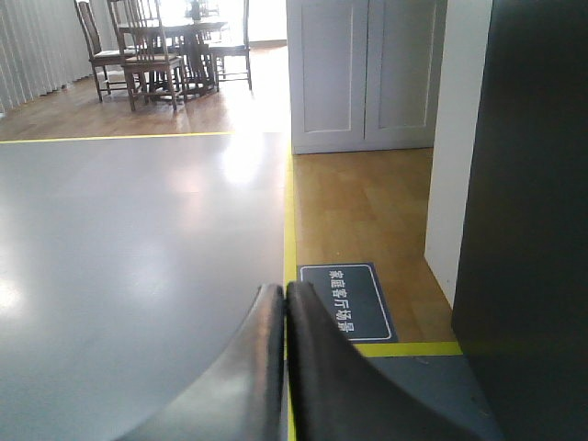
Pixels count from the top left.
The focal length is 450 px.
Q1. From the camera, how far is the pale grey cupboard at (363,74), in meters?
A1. It's roughly 2.727 m from the lens.

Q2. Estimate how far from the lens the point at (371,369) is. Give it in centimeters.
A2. 7.6 cm, roughly.

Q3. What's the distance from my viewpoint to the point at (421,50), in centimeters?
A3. Roughly 267.6 cm.

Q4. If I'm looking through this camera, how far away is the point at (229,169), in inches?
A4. It's about 109.2 in away.

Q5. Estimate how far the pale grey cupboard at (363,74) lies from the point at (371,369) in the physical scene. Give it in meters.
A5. About 2.800 m, straight-line.

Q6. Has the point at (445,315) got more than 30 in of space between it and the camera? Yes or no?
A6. yes

